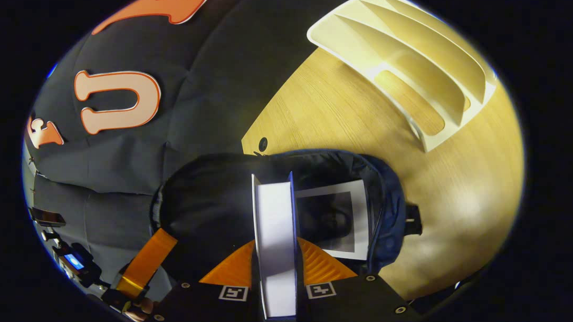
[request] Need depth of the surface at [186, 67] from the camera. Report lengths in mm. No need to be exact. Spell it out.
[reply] Three hundred sixteen millimetres
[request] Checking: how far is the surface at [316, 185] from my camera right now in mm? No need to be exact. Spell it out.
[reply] Three hundred fifty-two millimetres
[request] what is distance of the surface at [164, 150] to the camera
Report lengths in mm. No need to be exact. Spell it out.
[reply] Five hundred five millimetres
